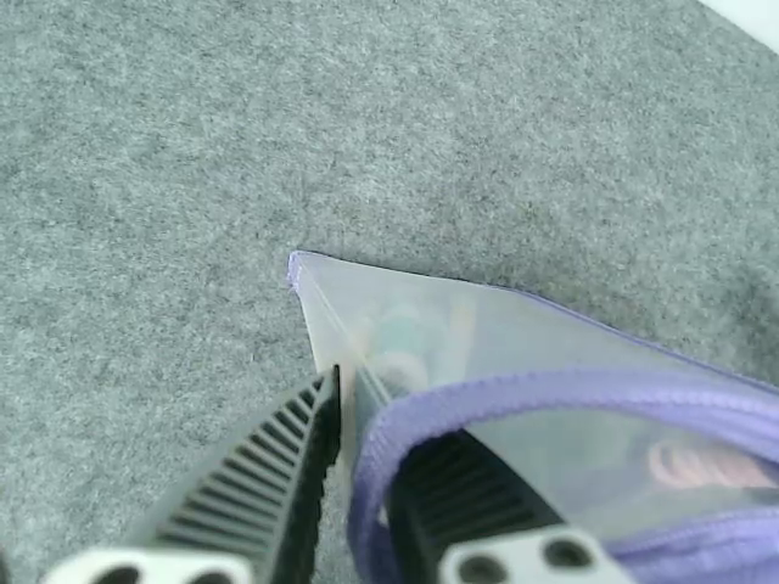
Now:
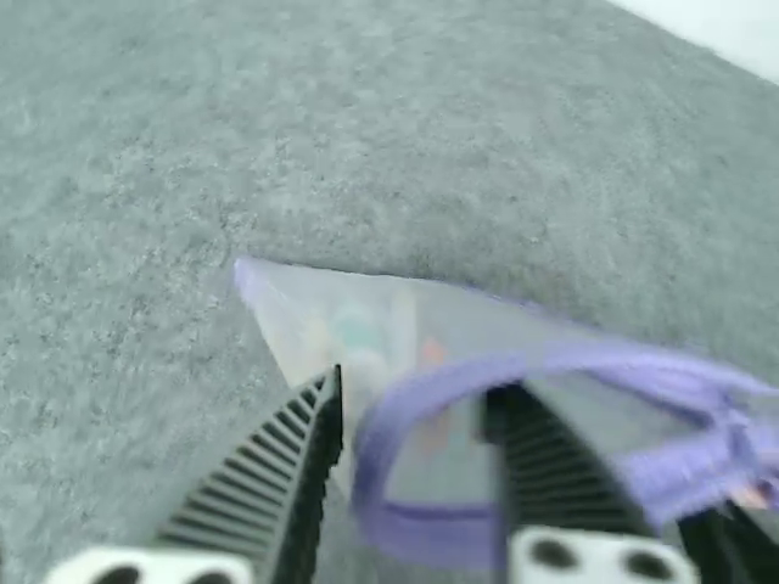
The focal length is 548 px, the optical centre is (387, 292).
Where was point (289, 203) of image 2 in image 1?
[373, 192]
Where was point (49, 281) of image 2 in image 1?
[127, 238]
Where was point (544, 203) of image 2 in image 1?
[635, 225]
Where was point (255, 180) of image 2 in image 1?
[342, 163]
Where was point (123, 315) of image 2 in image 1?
[196, 283]
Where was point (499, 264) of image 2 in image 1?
[580, 283]
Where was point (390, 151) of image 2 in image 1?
[482, 149]
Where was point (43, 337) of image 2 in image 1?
[115, 295]
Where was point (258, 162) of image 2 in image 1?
[347, 144]
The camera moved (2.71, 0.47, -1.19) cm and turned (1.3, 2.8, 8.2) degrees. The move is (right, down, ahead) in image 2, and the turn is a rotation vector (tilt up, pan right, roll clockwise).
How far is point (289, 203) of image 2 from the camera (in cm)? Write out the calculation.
In image 1: (373, 192)
Lens distortion: small
With the camera's turn undone = (373, 192) rotated by (-1.3, -2.8, -8.2) degrees = (333, 209)
Parallax in x = 333 − 289 = 44 px
Pixels from centre = 333 − 387 = -54 px
Depth = (focal length × move right − pixels from centre × move ahead) ÷ parallax = (548 × 2.71 − (-54) × (-1.19)) ÷ 44 = (1485.08 − 64.26) ÷ 44 = 1420.82 ÷ 44 = 32.3 cm
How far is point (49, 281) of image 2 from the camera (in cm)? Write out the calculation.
In image 1: (127, 238)
Lens distortion: small
With the camera's turn undone = (127, 238) rotated by (-1.3, -2.8, -8.2) degrees = (89, 290)
Parallax in x = 89 − 49 = 40 px
Pixels from centre = 89 − 387 = -298 px
Depth = (focal length × move right − pixels from centre × move ahead) ÷ parallax = (548 × 2.71 − (-298) × (-1.19)) ÷ 40 = (1485.08 − 354.62) ÷ 40 = 1130.46 ÷ 40 = 28.3 cm
